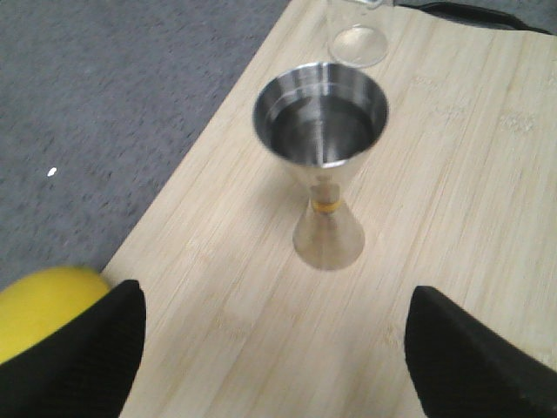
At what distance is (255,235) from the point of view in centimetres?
25.5

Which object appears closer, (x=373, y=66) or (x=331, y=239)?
(x=331, y=239)

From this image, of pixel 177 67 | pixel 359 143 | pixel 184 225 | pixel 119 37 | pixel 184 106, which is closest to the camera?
pixel 359 143

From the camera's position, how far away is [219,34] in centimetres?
37.5

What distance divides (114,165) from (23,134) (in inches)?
3.62

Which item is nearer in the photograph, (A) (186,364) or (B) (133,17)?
(A) (186,364)

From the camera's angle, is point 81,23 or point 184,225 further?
point 81,23

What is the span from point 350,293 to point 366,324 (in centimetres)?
1.8

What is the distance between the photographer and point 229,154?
0.940 ft

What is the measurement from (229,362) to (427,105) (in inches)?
7.89

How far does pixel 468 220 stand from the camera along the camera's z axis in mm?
242

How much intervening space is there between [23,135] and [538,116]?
0.373 meters

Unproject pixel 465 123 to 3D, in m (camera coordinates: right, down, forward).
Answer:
(0.118, -0.043, 0.274)

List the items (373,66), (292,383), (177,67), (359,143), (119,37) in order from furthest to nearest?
1. (119,37)
2. (177,67)
3. (373,66)
4. (292,383)
5. (359,143)

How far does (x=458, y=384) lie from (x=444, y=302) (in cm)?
1.9

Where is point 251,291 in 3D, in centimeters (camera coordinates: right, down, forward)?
(-1.6, 5.5, 23.8)

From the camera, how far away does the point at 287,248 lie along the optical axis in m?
0.248

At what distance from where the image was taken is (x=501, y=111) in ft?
0.900

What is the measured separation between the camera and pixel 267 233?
10.01 inches

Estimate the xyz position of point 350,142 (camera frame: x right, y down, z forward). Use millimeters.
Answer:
(26, -18, 157)

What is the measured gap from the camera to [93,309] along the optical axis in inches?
3.76

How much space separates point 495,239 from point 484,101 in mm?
97

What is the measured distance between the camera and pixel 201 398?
0.215 meters
